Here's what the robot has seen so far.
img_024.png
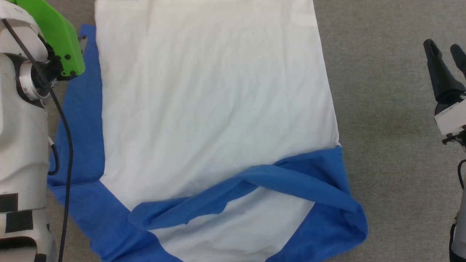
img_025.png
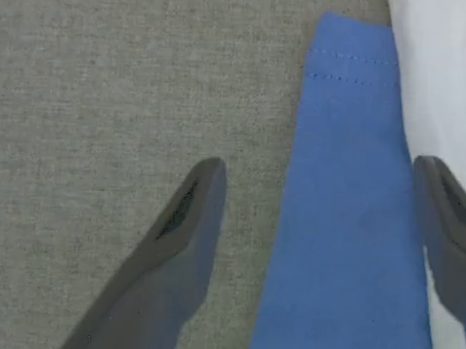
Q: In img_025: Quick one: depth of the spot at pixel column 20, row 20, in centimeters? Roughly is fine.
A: 17 cm
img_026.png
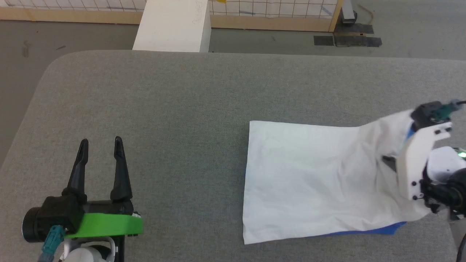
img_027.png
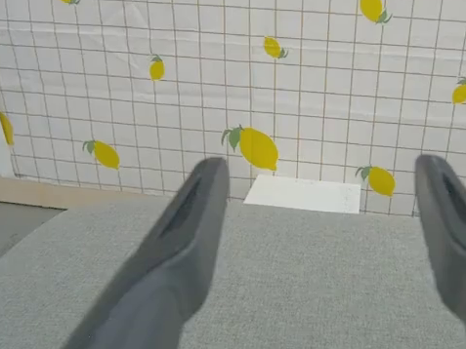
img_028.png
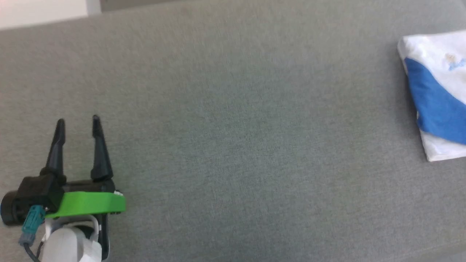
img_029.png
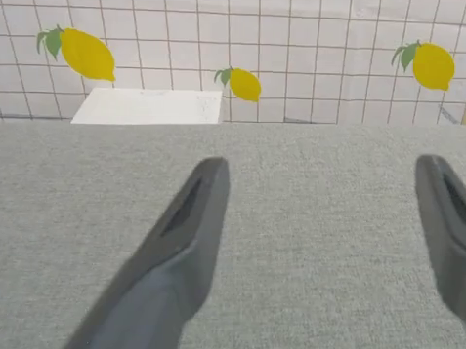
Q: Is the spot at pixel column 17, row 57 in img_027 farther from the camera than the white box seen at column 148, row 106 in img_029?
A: yes
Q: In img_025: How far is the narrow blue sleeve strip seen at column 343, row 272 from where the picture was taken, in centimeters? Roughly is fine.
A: 14 cm
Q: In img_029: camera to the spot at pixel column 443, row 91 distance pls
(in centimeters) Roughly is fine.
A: 86 cm
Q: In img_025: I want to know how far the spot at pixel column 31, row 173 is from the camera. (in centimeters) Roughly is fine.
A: 17 cm
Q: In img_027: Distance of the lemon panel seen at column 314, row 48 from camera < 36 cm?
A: no
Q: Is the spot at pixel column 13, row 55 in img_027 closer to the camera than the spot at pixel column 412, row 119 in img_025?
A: no
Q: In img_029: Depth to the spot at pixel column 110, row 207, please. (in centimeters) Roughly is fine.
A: 27 cm
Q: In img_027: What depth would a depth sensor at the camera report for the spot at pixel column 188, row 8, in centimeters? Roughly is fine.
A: 94 cm
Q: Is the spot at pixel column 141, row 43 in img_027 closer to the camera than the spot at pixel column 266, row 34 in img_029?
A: no
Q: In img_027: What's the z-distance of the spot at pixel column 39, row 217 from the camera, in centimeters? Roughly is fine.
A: 125 cm
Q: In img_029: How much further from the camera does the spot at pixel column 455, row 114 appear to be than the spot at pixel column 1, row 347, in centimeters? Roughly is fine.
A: 68 cm
